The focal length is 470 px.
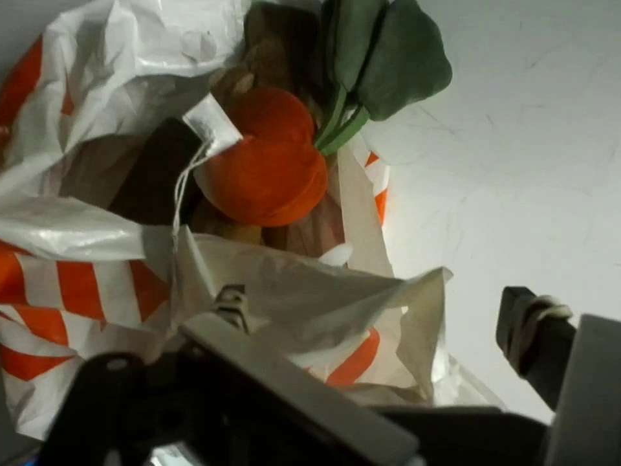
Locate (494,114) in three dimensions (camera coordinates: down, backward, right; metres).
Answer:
(-0.081, -0.333, 0.125)

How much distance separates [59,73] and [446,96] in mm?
257

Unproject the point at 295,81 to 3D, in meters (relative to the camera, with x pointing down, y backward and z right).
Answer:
(-0.102, -0.320, -0.011)

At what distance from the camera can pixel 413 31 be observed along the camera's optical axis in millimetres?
287

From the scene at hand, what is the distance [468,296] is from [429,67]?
16.6 centimetres

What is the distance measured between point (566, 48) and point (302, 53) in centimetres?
17.0

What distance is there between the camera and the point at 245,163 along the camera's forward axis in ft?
0.867

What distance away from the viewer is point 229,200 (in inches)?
10.58

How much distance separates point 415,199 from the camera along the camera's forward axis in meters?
0.355

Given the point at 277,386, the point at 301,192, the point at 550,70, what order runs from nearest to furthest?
the point at 277,386 < the point at 301,192 < the point at 550,70

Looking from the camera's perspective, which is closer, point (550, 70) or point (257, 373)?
point (257, 373)

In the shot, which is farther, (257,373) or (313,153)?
(313,153)

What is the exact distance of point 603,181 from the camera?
31.8 centimetres

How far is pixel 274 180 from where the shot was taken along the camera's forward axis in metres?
0.265

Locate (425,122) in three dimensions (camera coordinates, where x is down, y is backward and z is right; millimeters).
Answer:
(-79, -345, 82)

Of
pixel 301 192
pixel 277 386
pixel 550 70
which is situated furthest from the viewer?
pixel 550 70

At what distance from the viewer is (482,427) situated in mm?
92

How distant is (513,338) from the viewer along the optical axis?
6.09 inches

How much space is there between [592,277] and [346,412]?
30.3cm

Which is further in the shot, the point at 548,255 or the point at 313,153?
the point at 548,255

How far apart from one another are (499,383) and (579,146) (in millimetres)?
176

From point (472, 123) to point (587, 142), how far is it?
0.071 meters

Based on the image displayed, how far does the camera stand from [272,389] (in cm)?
8.9
